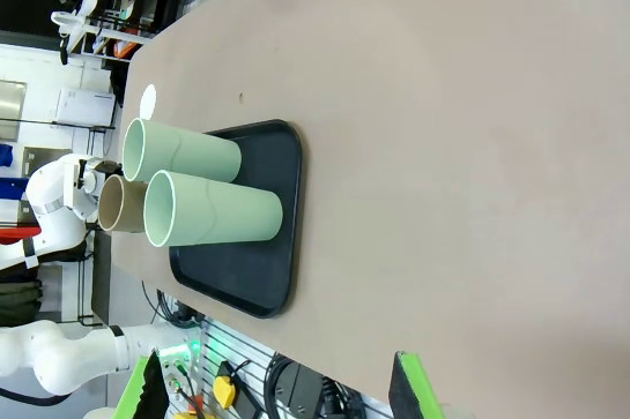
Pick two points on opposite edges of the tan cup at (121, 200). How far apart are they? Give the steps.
Real size ≈ 8.2 cm
Opposite edges: (120, 230), (123, 177)
Size in pixels = sqrt((123 - 120)^2 + (230 - 177)^2) = 53 px
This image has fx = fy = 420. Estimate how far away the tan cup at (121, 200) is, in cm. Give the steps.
Distance from the camera = focal length * real size / size in pixels = 420 * 8.2 / 53 = 65.0 cm
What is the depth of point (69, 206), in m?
0.73
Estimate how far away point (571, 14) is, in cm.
24.3
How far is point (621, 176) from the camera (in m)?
0.23
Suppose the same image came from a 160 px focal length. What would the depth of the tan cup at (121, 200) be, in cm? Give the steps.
Distance from the camera = focal length * real size / size in pixels = 160 * 8.2 / 53 = 24.8 cm
